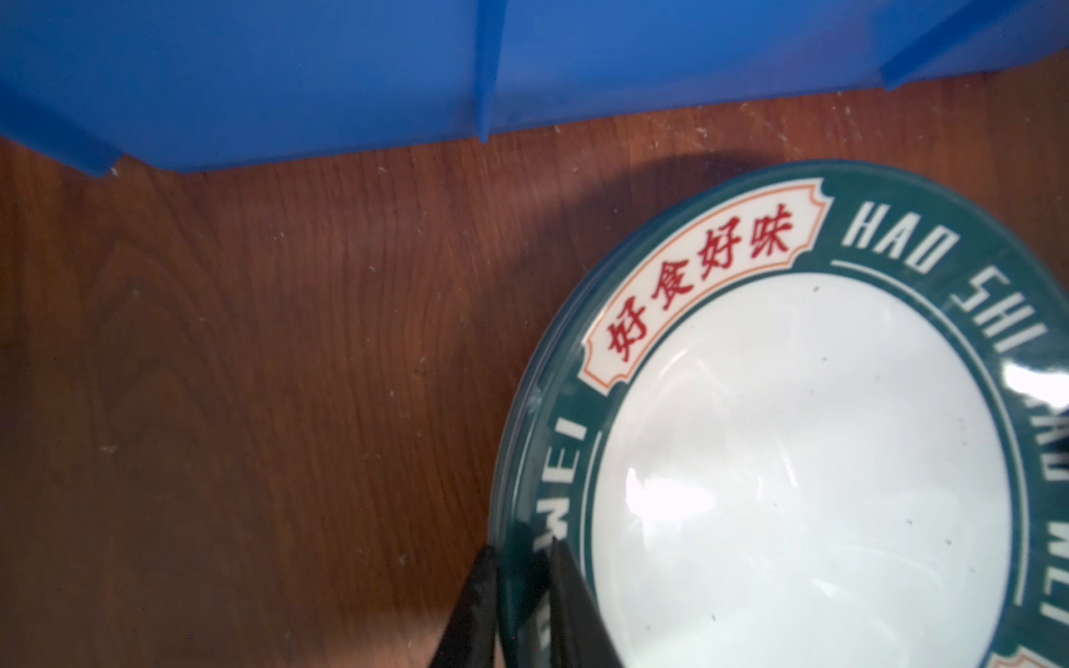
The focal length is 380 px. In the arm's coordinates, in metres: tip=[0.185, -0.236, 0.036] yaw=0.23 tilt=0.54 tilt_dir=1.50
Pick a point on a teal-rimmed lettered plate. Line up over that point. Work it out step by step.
Teal-rimmed lettered plate: pixel (785, 443)
Spot straight below the gripper: (523, 561)
Gap right in the image ≈ 0.085 m
Gap up in the image ≈ 0.023 m
Image right, in the arm's axes = (cos(yaw), sin(yaw)) = (cos(0.23), sin(0.23)) = (0.974, 0.228)
Image up, in the arm's axes = (-sin(yaw), cos(yaw)) = (-0.228, 0.974)
Move = gap right × image right + gap up × image up = 0.085 × (0.974, 0.228) + 0.023 × (-0.228, 0.974) = (0.078, 0.042) m
Target = tip + move = (0.185, -0.236) + (0.078, 0.042) = (0.263, -0.194) m
Distance to move = √(0.078² + 0.042²) = 0.089 m
Lined up before the move (within 0.02 m)? 0.089 ≥ 0.02, so no
